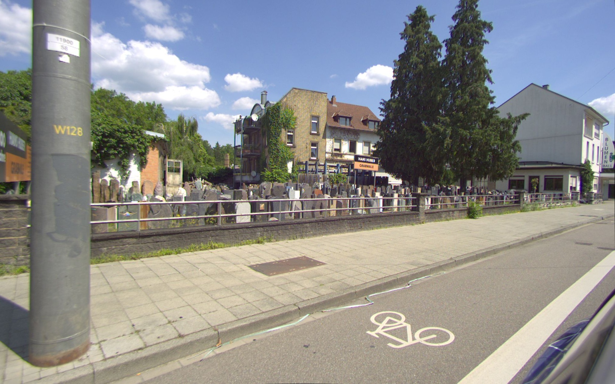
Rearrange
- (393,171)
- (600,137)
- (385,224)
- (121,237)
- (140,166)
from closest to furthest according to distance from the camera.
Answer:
(121,237), (385,224), (140,166), (393,171), (600,137)

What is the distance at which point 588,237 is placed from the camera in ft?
32.2

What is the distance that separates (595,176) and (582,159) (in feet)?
8.04

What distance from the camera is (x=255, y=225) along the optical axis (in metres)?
6.82

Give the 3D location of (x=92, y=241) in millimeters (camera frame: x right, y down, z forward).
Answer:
(-3268, 786, 4922)

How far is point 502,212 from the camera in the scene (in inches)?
626

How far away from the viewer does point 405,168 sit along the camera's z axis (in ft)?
86.8

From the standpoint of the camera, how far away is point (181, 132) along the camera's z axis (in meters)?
43.5

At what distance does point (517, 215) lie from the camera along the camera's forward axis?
14.8 m

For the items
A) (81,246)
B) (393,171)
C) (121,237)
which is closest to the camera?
(81,246)

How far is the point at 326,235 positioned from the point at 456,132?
59.2 feet

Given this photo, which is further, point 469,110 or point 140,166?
point 469,110

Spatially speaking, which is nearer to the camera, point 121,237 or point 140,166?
point 121,237

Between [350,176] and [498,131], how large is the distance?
11.5 m

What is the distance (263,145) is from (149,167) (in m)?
23.4

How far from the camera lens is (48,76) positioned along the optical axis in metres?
2.36

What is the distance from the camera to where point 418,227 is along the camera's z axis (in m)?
9.97

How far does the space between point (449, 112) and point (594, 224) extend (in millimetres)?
12506

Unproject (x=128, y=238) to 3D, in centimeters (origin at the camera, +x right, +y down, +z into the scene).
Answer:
(-288, 80, 524)

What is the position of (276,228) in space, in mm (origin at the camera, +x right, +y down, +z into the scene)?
(-600, 885, 7203)

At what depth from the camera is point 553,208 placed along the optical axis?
20384 mm

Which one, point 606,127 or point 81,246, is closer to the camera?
point 81,246

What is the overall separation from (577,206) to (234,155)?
36.3m
